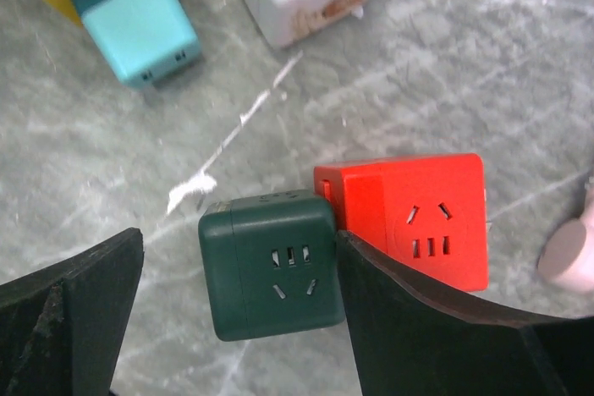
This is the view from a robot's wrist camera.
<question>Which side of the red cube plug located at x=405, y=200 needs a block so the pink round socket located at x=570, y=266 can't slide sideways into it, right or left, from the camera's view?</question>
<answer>right</answer>
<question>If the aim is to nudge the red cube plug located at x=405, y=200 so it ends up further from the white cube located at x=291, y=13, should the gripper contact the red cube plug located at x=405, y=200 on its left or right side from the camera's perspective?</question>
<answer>left</answer>
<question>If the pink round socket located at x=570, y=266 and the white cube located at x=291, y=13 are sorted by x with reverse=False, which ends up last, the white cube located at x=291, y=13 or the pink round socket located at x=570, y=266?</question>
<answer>the pink round socket</answer>
